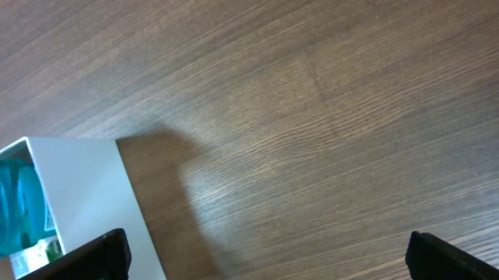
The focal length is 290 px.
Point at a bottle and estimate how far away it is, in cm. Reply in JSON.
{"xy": [22, 224], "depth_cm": 23.0}
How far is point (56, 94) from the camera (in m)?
0.369
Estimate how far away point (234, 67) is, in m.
0.316
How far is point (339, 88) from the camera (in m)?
0.291
